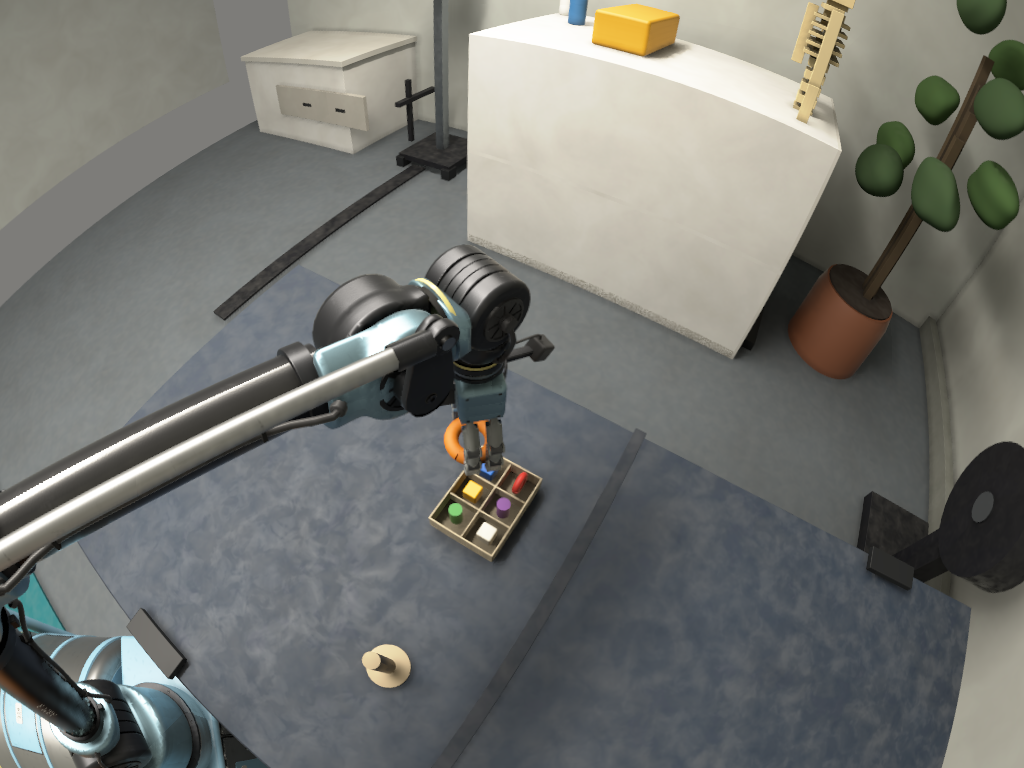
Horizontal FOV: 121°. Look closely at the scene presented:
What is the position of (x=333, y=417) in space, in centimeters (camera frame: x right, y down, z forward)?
(-12.7, 2.4, 32.8)

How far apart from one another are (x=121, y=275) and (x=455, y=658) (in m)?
2.88

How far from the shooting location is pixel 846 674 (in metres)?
0.61

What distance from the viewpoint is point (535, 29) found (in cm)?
162.4

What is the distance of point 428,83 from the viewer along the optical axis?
3010 mm

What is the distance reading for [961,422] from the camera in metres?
1.62

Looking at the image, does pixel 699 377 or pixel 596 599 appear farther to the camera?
pixel 699 377

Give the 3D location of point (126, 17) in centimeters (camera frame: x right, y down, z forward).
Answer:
(-378.4, -359.7, 267.3)

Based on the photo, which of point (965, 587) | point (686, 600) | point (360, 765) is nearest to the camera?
point (360, 765)

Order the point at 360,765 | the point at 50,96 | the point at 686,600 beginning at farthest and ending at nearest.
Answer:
1. the point at 50,96
2. the point at 686,600
3. the point at 360,765

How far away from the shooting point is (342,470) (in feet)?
2.67

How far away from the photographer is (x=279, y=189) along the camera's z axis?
2.65m

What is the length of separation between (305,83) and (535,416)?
307.5cm

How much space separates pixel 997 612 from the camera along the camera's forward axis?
0.91 meters

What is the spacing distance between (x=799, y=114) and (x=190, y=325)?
2658 mm

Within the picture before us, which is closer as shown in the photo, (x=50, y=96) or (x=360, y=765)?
(x=360, y=765)

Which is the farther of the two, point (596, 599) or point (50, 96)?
point (50, 96)

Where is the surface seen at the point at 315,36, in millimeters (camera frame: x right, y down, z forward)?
(-1532, -2710, 2883)

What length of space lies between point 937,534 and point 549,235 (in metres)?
1.97

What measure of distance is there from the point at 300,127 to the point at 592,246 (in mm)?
2494

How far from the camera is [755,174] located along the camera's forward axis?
138.7 centimetres

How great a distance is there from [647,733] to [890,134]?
2.23 metres

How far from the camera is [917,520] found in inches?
57.82
